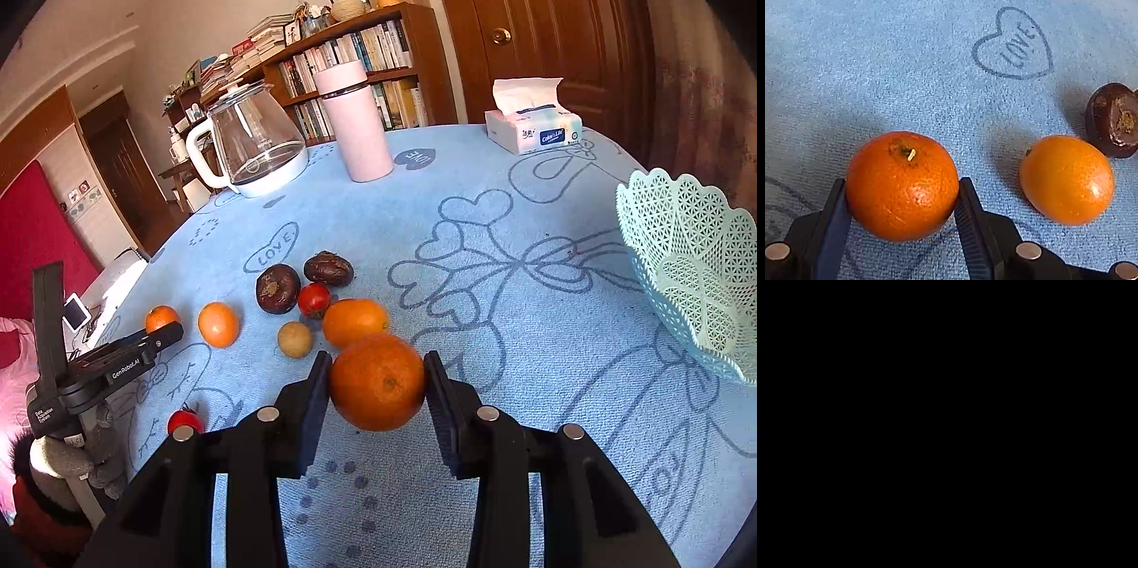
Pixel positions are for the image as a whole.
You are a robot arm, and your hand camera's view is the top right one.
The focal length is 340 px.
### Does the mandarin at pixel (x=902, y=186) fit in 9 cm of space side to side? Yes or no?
Yes.

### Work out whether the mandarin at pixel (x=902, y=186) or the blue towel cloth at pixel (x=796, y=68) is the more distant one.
In terms of distance to the camera, between the mandarin at pixel (x=902, y=186) and the blue towel cloth at pixel (x=796, y=68) the larger belongs to the blue towel cloth.

